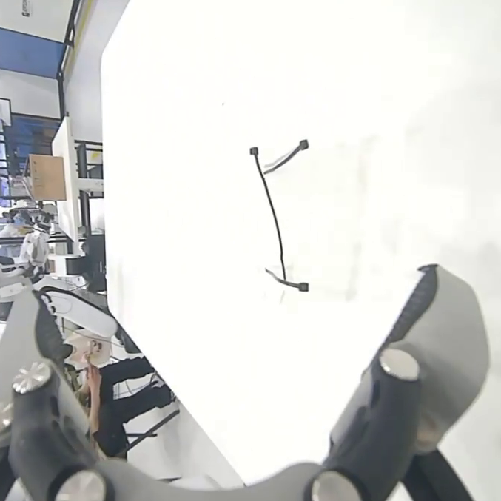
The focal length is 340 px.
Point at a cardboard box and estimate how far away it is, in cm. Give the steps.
Position in the image: (49, 185)
Endpoints: (47, 155), (50, 200)
Span in pixels = sqrt((50 - 47)**2 + (200 - 155)**2) = 45 px
Physical span ~ 22.4 cm
Depth = focal length * physical span / span in pixels = 340 * 22.4 / 45 = 169.2 cm
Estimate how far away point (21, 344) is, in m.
0.096
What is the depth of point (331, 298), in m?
0.217
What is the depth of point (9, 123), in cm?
398.4
